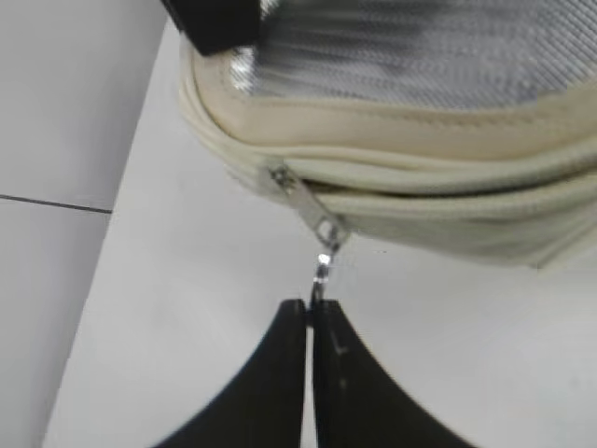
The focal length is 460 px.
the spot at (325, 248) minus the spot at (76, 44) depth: -135 mm.
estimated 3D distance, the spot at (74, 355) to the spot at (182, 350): 170 mm.
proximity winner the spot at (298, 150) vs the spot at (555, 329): The spot at (298, 150).
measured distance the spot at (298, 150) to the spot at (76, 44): 377 mm.
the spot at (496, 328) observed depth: 215 mm.
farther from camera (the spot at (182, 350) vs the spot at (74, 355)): The spot at (74, 355).
